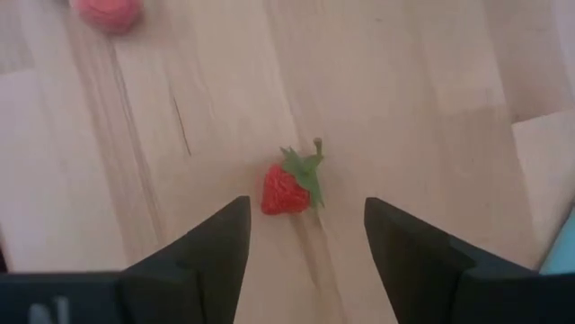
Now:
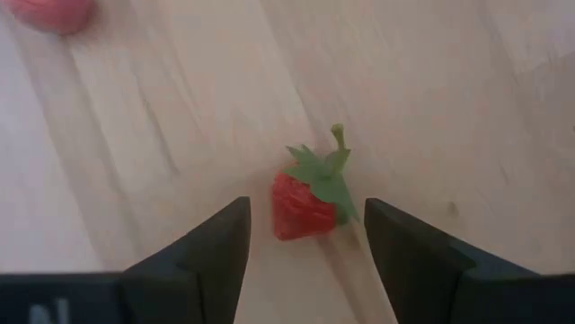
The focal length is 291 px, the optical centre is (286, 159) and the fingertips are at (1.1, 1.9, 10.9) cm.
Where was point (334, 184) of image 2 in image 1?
[310, 177]
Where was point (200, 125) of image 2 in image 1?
[213, 120]
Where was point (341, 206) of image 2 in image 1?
[313, 193]
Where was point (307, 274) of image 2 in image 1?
[281, 239]
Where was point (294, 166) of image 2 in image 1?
[284, 163]
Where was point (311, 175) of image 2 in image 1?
[295, 170]
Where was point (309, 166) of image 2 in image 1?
[294, 163]
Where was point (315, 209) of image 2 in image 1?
[296, 194]
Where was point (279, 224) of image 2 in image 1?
[267, 203]
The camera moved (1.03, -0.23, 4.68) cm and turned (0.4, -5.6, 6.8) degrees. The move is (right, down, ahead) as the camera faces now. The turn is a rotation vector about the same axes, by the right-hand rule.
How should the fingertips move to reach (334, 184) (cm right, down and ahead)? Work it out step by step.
Same point in image 1: (310, 177)
Lens distortion: small
Corrected for the turn = (310, 177) rotated by (-0.4, 5.6, -6.8) degrees = (341, 175)
Parallax in y = 175 − 184 = -9 px, too small to triangulate
Depth ≈ 12.0 cm
Right of the camera = (x − centre x) × depth / focal length = (334 − 286) × 12.0 / 291 = 2.0 cm
Down from the camera = (y − centre y) × depth / focal length = (184 − 159) × 12.0 / 291 = 1.0 cm
From the fingertips = (right, down, depth) − fingertips = (2.0, 1.0, 12.0) − (1.1, 1.9, 10.9) = (0.9, -0.9, 1.1) cm
Between the fingers? maybe
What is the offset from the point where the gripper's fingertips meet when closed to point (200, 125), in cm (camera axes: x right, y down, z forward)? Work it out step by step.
Same point in image 1: (213, 120)
Lens distortion: small
Corrected for the turn = (213, 120) rotated by (-0.4, 5.6, -6.8) degrees = (239, 130)
Parallax in x = 239 − 200 = 39 px
Pixels from centre = 239 − 286 = -47 px
Depth = (focal length × move right − pixels from centre × move ahead) / parallax = (291 × 1.03 − (-47) × 4.68) / 39 = (299.73 − (-219.96)) / 39 = 519.69 / 39 = 13.3 cm
Right of the camera = (x − centre x) × depth / focal length = (200 − 286) × 13.3 / 291 = -3.9 cm
Down from the camera = (y − centre y) × depth / focal length = (125 − 159) × 13.3 / 291 = -1.6 cm
From the fingertips = (right, down, depth) − fingertips = (-3.9, -1.6, 13.3) − (1.1, 1.9, 10.9) = (-5.0, -3.5, 2.4) cm
Between the fingers? no
